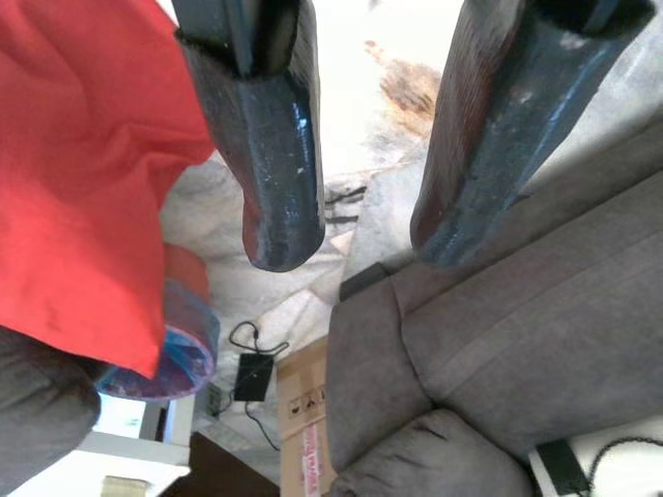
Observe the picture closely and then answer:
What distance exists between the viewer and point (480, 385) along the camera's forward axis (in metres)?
0.698

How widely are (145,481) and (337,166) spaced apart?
859 millimetres

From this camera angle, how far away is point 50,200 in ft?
1.217

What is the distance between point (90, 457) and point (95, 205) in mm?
701

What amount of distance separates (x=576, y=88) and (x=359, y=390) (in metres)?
0.818

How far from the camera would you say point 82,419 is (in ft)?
1.395

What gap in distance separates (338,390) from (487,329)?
334 millimetres

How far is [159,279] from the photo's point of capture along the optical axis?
0.482m

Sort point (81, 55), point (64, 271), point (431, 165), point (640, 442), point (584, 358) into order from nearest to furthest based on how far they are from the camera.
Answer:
point (431, 165) < point (64, 271) < point (81, 55) < point (584, 358) < point (640, 442)

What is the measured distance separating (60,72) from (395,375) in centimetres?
70.7

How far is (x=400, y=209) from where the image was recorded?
3.091 ft

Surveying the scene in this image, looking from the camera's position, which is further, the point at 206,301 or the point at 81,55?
the point at 206,301

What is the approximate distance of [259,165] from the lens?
0.062m

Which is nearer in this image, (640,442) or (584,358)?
(584,358)

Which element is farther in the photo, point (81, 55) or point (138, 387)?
point (138, 387)

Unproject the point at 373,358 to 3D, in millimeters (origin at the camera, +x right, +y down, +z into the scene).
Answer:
(81, 216, 840)

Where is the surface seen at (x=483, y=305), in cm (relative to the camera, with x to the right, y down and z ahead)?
(26.5, 9.2, 72.1)

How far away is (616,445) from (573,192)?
50.5 centimetres

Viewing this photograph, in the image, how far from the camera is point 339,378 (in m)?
0.864

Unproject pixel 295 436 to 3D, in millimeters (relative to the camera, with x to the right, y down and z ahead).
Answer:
(-101, 484, 1078)

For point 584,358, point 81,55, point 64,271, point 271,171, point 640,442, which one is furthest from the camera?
point 640,442

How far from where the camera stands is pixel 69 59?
524 millimetres

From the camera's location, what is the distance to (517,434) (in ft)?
2.610
